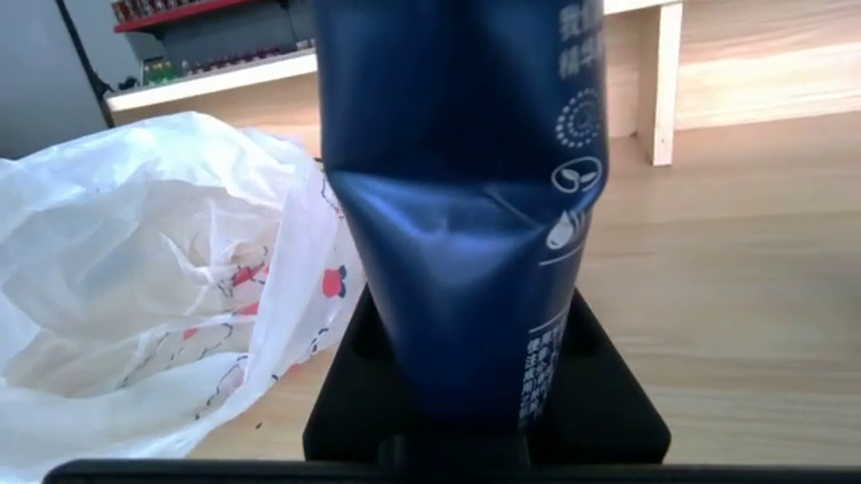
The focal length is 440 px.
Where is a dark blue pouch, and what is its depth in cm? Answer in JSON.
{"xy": [462, 79], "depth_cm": 4.4}
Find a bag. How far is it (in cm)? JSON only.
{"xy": [183, 280], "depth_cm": 42.7}
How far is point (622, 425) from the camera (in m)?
0.07
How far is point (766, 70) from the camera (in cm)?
48.6
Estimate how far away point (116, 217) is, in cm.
37.4
